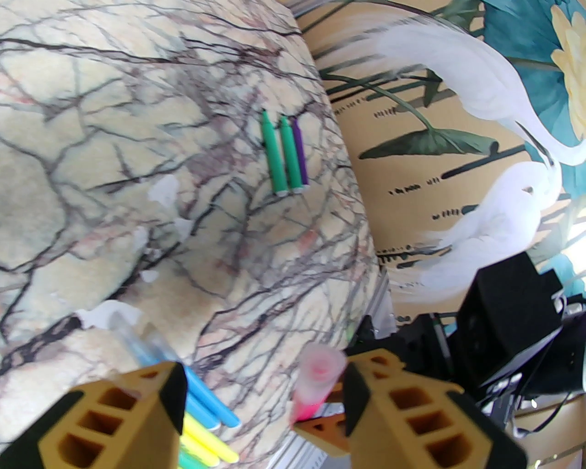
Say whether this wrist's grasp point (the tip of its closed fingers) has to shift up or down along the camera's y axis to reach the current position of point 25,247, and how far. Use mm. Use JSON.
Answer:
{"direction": "up", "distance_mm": 31}

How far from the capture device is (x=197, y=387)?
0.221m

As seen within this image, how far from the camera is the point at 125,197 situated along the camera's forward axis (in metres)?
0.219

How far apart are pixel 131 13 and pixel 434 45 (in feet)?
2.082

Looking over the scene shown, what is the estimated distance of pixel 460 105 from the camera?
1.788ft

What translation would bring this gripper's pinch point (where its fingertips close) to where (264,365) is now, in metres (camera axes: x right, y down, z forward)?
(0.004, 0.109, 0.221)

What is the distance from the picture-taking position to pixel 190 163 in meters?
0.282

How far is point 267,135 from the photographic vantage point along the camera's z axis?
0.387m

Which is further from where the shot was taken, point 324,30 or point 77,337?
point 324,30

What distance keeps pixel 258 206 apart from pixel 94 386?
0.992ft

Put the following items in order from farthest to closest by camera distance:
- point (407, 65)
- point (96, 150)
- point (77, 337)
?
point (407, 65)
point (96, 150)
point (77, 337)

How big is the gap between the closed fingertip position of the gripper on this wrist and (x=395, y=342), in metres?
0.102

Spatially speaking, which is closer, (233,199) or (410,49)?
(233,199)

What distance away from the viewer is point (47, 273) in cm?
15.8

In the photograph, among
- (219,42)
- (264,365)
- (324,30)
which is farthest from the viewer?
(324,30)

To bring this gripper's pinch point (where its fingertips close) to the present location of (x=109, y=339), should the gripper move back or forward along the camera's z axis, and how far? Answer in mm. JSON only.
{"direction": "forward", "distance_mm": 93}

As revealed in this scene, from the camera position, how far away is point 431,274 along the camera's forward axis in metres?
0.702

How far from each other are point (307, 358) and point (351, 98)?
0.701 m

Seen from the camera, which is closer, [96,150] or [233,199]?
[96,150]

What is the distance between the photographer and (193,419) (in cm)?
21.1

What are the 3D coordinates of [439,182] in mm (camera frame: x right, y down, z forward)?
(410, -99, 630)

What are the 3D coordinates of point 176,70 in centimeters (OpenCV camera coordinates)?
(-9.5, -16.3, 28.3)

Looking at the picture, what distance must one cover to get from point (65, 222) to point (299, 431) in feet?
0.643

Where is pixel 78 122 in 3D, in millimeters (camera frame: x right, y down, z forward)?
(-143, -78, 190)

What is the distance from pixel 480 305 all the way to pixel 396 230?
0.676 meters

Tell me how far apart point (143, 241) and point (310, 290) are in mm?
259

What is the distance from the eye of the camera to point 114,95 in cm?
21.9
